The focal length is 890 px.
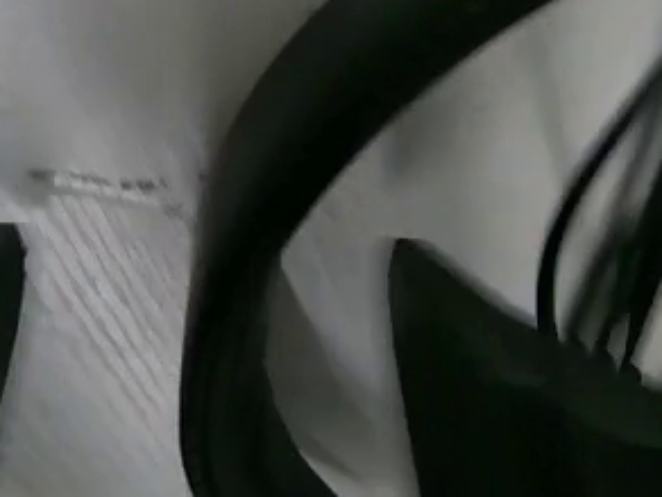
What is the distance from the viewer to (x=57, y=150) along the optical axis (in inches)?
5.83

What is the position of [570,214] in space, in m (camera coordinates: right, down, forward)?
(0.044, -0.007, 0.172)

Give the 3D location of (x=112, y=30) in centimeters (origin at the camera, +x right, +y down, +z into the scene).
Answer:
(-3.5, -3.5, 13.8)

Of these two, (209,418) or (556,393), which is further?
(209,418)

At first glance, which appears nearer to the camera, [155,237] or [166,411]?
[155,237]

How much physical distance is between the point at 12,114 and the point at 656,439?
4.44 inches

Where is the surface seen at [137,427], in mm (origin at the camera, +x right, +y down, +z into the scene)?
(-40, 37, 186)

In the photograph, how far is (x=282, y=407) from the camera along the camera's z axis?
0.617ft

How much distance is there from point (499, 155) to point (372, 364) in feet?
0.167

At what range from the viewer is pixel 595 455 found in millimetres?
66

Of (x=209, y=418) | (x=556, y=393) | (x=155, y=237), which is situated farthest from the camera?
(x=155, y=237)

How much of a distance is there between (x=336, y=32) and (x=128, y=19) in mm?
36

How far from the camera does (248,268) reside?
119 mm

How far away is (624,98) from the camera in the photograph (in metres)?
0.160

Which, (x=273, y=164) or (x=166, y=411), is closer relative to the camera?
(x=273, y=164)

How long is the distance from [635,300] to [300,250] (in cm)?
6.8

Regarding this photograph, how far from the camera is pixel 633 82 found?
158mm

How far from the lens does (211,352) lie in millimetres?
127

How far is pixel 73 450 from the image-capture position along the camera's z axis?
187 mm

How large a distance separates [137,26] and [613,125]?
3.37 inches

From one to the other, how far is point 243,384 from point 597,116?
78 mm

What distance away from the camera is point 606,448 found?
0.066m

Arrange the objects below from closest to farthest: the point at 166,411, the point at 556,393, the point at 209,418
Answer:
the point at 556,393, the point at 209,418, the point at 166,411
